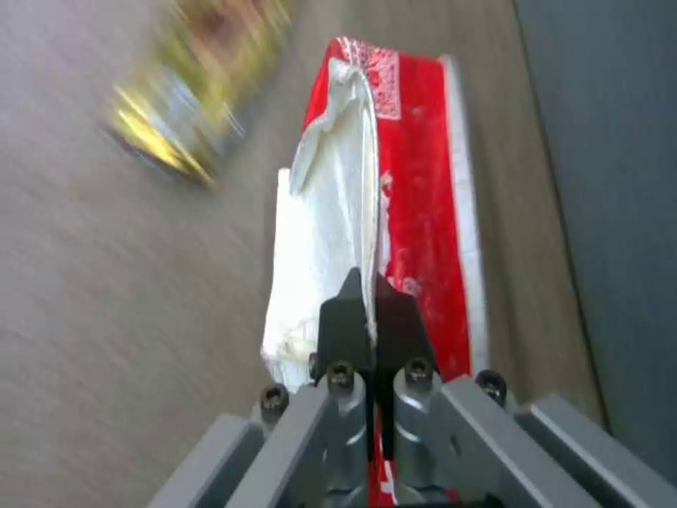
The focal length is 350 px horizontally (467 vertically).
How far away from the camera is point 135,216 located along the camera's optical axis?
0.204 metres

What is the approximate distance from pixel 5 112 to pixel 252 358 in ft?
0.661

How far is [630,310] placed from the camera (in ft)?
0.543

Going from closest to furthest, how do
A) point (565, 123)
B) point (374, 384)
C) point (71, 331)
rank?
point (374, 384) < point (71, 331) < point (565, 123)

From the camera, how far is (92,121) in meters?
0.221

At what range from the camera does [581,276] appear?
201mm

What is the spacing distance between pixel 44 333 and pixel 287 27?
204 millimetres

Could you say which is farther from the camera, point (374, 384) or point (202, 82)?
point (202, 82)

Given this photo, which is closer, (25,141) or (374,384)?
(374,384)

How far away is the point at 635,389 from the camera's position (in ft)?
0.543

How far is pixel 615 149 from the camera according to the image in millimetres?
169

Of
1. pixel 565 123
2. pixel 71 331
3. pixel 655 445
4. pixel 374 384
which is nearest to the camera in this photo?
pixel 374 384

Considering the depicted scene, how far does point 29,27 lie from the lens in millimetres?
239

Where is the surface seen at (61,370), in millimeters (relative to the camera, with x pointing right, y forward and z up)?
(-143, 177, -47)

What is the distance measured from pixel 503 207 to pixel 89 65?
28.4 centimetres

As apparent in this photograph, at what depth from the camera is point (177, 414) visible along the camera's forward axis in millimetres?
175

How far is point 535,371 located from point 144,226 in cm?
23.1

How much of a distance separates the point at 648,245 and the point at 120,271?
0.264 meters

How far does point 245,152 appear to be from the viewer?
217 millimetres

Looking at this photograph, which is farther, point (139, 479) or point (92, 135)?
point (92, 135)

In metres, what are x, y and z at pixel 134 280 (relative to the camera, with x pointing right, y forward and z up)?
(-0.114, 0.193, -0.013)

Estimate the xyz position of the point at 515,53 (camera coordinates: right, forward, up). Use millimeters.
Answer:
(133, 258, 109)

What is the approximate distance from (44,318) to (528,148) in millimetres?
301
